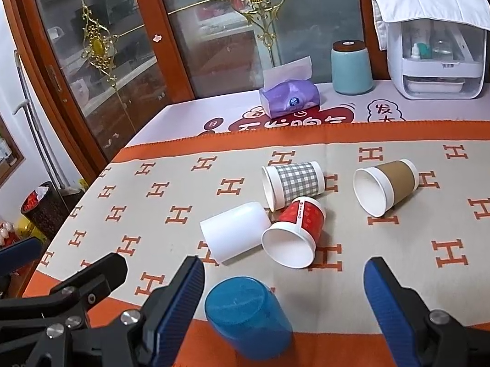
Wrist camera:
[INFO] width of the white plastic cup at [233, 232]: 6.0 centimetres
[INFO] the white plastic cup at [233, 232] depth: 36.4 centimetres
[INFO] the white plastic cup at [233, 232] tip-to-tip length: 9.0 centimetres
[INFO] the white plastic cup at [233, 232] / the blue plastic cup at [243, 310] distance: 15.2 centimetres
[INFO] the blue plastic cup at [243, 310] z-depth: 22.2 centimetres
